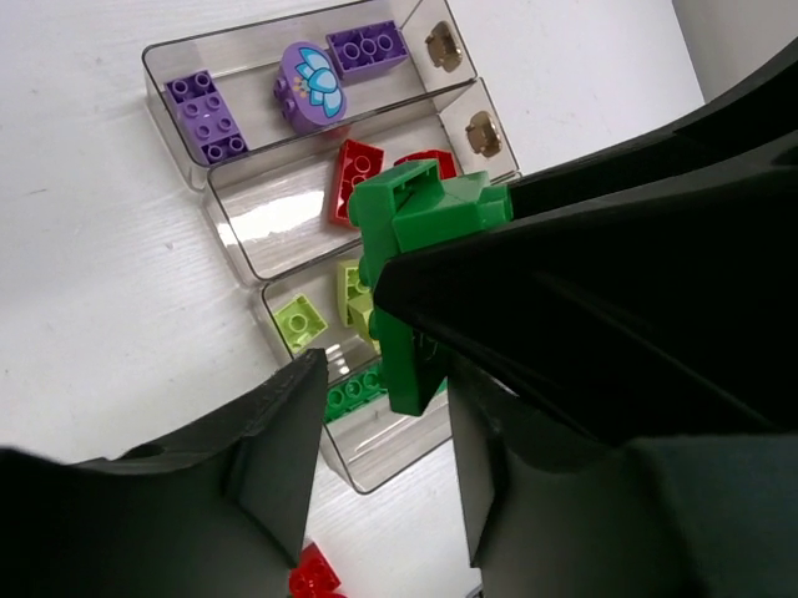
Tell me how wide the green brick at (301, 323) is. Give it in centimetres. About 3.0 centimetres across.
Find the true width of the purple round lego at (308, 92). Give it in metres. 0.047 metres wide.
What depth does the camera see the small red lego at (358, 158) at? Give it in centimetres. It's about 38.0 centimetres away.
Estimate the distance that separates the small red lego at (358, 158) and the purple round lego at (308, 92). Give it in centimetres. Approximately 5.9 centimetres.
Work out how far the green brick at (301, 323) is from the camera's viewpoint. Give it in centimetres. Approximately 35.7 centimetres.
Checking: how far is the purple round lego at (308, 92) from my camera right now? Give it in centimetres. Looks like 35.4 centimetres.
